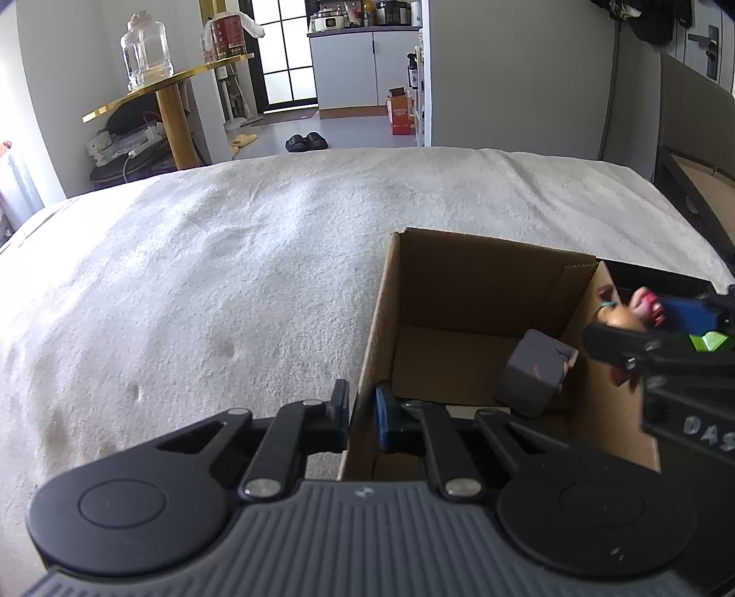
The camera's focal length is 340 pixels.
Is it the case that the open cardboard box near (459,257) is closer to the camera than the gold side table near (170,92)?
yes
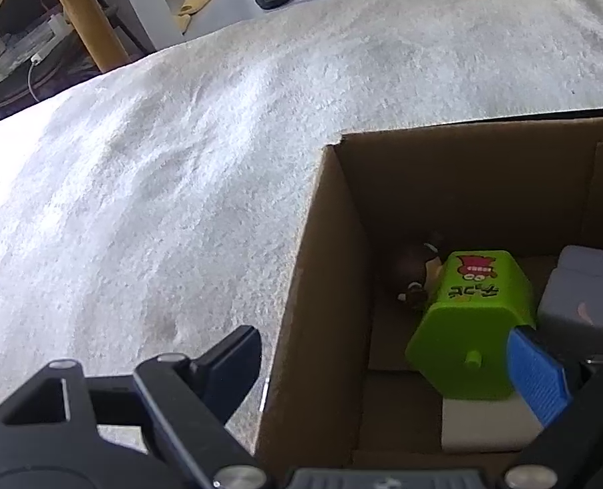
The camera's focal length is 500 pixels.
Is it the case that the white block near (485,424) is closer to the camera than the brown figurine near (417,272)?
yes
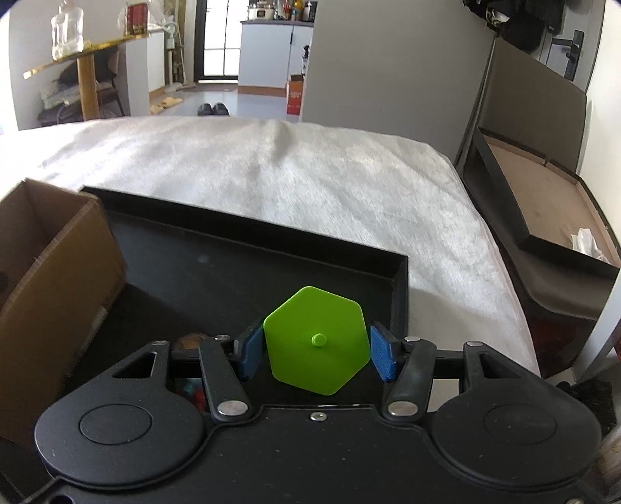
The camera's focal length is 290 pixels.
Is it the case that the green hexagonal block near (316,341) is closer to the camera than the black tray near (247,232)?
yes
